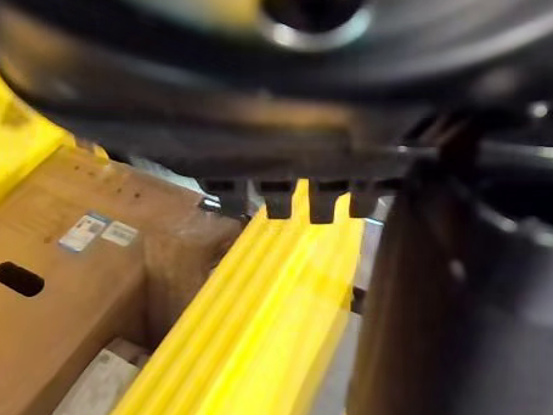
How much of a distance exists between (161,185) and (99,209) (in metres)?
0.078

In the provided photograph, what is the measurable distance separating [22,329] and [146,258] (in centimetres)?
13.3

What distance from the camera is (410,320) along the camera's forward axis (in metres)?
0.051

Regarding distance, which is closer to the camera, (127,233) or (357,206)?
(357,206)

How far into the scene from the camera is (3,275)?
0.408 meters

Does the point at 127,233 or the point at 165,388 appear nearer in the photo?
the point at 165,388

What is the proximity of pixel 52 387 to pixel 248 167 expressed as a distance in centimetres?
36.9

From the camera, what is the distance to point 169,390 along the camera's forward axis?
0.658 feet

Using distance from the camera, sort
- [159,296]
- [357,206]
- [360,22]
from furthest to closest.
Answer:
[159,296]
[357,206]
[360,22]

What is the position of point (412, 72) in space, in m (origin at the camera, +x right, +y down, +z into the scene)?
(0.016, -0.016, 0.044)

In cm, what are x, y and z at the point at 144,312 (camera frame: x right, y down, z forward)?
(-14.9, 11.8, 40.6)

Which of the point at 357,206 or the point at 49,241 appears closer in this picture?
the point at 357,206

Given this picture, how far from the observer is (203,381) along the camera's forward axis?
0.661 feet

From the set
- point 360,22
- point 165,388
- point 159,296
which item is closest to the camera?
point 360,22

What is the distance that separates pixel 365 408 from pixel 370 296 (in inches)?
0.81

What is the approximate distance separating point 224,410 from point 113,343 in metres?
0.206

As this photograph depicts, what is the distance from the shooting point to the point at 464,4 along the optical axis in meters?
0.041

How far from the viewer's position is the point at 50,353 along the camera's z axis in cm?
34.1

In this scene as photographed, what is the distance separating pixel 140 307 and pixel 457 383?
40.5 centimetres

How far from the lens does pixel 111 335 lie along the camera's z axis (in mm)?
373

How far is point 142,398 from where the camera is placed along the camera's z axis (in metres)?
0.200

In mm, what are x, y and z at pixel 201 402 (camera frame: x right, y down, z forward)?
(-43, 110, 195)

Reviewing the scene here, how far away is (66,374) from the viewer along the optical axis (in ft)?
1.096
